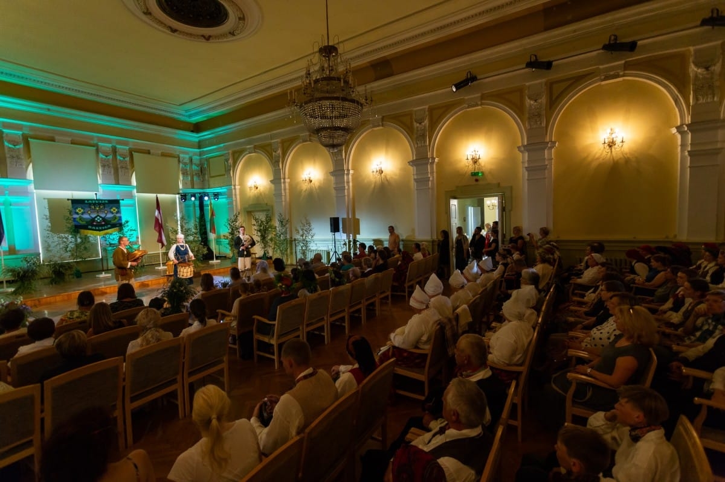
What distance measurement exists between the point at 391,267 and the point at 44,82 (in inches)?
420

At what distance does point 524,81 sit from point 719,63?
290 cm

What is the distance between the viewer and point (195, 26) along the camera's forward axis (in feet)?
23.5

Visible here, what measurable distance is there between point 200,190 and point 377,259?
9.54 m

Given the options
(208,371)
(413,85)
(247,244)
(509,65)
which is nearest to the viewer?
(208,371)

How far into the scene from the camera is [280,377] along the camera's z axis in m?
3.79

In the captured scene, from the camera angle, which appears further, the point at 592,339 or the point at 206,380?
the point at 206,380

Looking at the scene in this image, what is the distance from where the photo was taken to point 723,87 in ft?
18.6

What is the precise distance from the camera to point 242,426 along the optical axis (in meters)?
1.60

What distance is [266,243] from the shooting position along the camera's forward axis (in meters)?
11.8

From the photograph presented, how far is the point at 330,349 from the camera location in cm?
448

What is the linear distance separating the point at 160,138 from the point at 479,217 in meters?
11.1

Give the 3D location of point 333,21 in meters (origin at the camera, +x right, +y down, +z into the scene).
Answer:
(-0.58, -4.33, 6.99)

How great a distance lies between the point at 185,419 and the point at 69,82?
36.6 ft

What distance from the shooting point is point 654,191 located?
6.50m

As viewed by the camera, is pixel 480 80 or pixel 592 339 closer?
pixel 592 339

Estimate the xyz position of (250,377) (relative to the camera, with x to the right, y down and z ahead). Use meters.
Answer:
(-1.21, 1.48, 3.82)

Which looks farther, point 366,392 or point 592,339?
point 592,339

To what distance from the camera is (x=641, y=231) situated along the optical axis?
666 centimetres

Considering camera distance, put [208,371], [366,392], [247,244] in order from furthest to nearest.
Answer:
[247,244] → [208,371] → [366,392]

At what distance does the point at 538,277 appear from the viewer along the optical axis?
4016 mm

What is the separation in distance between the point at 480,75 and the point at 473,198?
2.67 m

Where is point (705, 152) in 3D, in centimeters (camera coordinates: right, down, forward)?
(563, -145, 583)
